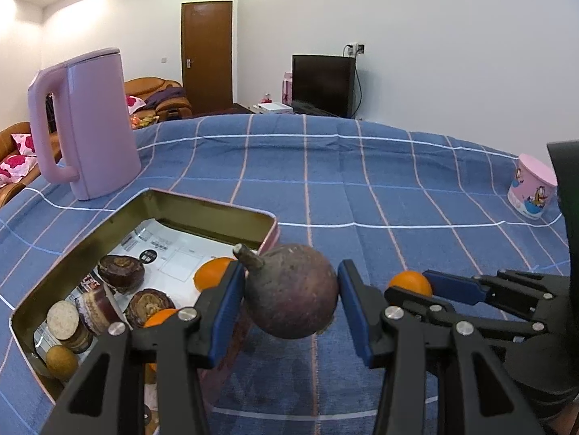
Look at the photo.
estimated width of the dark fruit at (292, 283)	4.3 centimetres
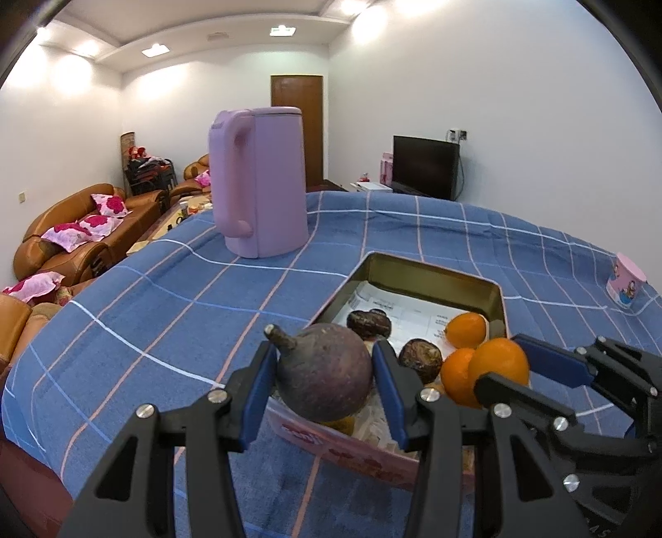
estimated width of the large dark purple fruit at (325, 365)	4.2 centimetres
